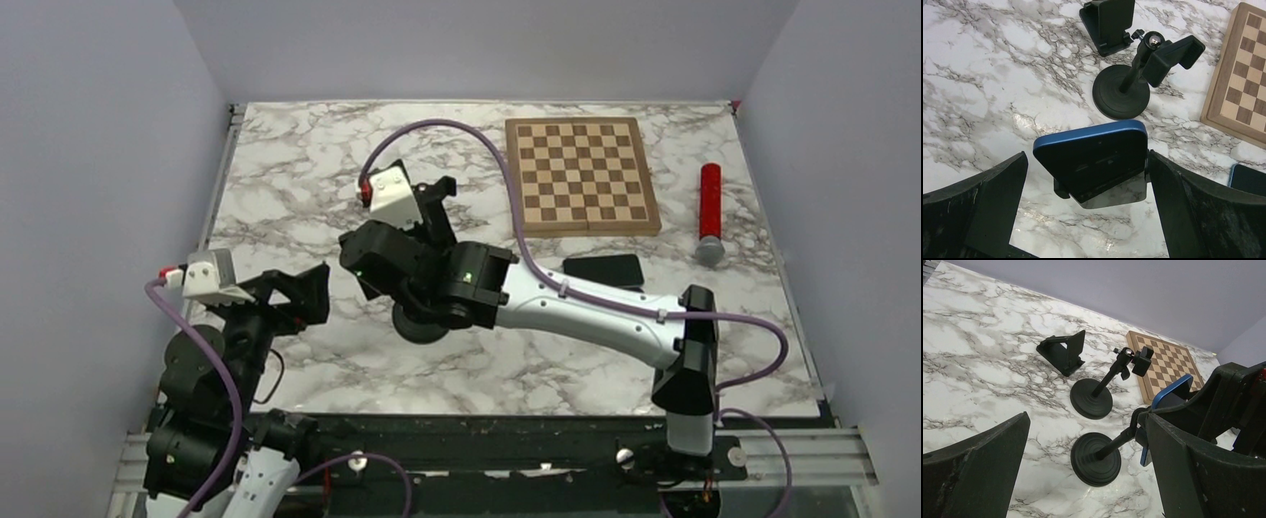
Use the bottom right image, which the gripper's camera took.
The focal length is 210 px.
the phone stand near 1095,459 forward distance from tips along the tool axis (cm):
9
